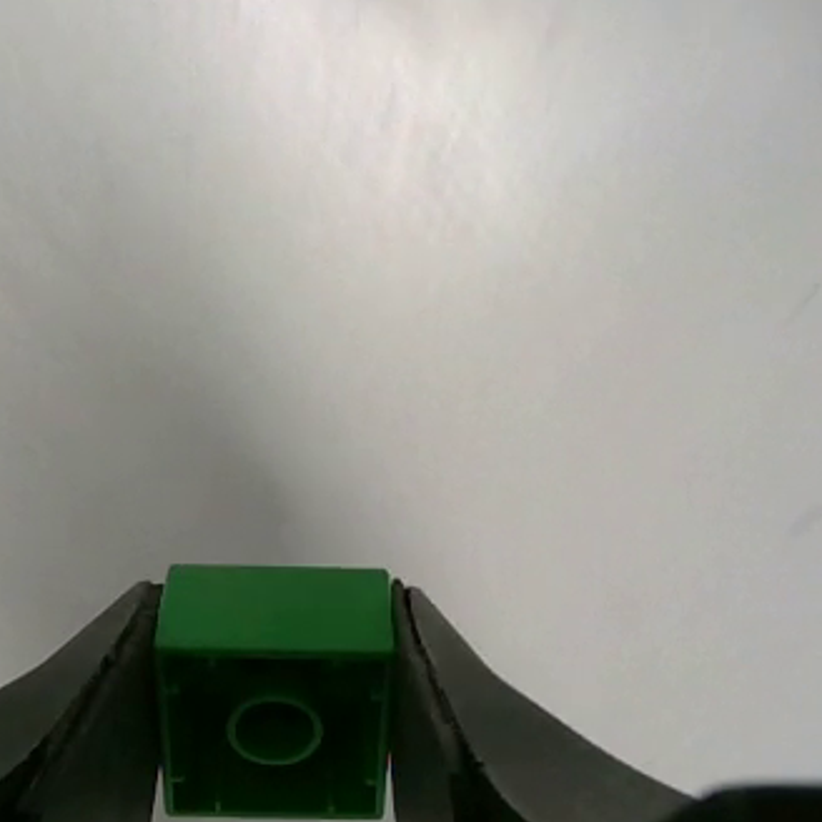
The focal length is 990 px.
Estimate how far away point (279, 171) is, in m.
0.214
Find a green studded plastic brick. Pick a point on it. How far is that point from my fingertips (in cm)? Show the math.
Where the fingertips would meet: pixel (279, 608), depth ≈ 14.9 cm
Green studded plastic brick: pixel (274, 665), depth ≈ 13.0 cm
Ahead = object depth − fingertip depth = 13.0 − 14.9 = -1.9 cm
Right of the fingertips ≈ 0.0 cm
Down from the fingertips ≈ 0.5 cm
Total distance = √(ahead² + right² + down²) = √((-1.9)² + 0.0² + 0.5²) = 2.0 cm
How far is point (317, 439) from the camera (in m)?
0.230
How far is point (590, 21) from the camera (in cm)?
20.9
